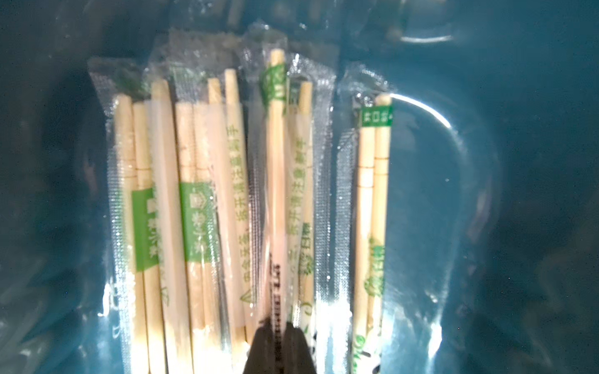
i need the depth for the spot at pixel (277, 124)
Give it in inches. About 3.3 in.
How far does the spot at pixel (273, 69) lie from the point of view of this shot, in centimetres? About 8.2 cm.
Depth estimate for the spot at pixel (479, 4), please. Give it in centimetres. About 8.2 cm.
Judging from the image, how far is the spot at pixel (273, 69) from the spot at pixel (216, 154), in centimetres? About 2.9 cm.
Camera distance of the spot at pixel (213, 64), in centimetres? About 8.2 cm.
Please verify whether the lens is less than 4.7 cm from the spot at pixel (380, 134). Nope.
